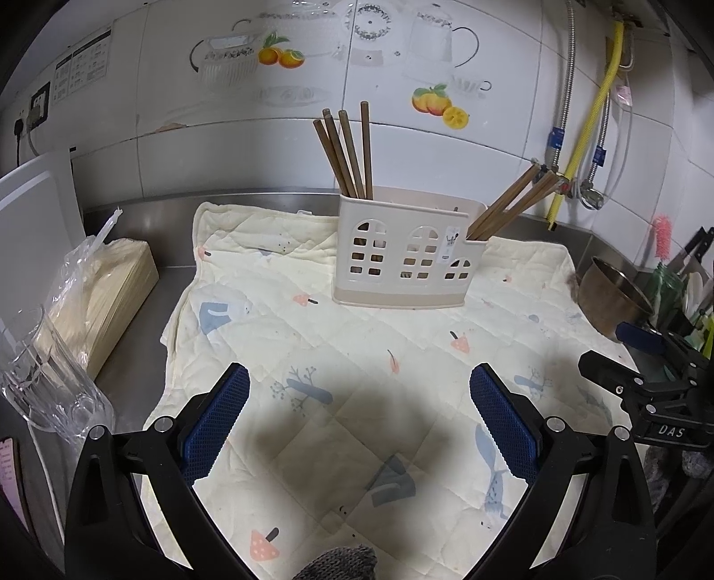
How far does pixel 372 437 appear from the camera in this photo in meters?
0.215

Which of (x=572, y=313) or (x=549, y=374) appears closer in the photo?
(x=549, y=374)

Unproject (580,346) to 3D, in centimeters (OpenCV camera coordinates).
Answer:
(35.4, 9.4, 32.9)

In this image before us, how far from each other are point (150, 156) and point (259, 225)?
23.2 centimetres

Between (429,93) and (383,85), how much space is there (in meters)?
0.071

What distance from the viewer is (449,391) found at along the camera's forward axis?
26.1 cm

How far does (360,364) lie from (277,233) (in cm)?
21.4

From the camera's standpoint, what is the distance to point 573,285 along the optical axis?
0.481m

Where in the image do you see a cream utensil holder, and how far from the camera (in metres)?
(404, 261), 0.323 metres

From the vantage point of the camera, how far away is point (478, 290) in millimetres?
422

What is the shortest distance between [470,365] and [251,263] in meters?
0.322

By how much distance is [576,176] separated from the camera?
40.1cm

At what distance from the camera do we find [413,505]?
0.536ft

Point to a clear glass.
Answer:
(40, 379)

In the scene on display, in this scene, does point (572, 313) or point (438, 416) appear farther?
point (572, 313)

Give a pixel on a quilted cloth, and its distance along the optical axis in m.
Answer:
(357, 357), 0.288 m

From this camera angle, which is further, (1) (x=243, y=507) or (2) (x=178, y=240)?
(2) (x=178, y=240)

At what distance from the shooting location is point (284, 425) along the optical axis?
0.212m

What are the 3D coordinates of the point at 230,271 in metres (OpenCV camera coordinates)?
(-0.183, -0.024, 0.359)

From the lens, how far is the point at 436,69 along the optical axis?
0.982 ft
